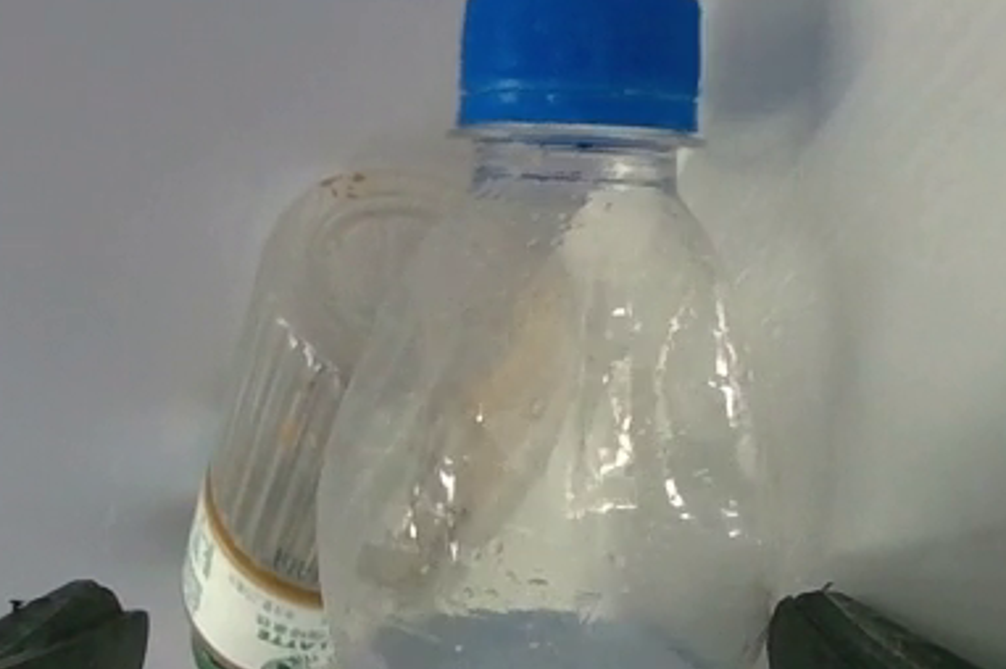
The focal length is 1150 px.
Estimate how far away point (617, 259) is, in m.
0.128
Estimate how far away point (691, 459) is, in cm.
13.1
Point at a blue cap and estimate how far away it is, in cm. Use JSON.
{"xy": [583, 46], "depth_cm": 12.2}
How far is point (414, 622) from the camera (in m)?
0.132
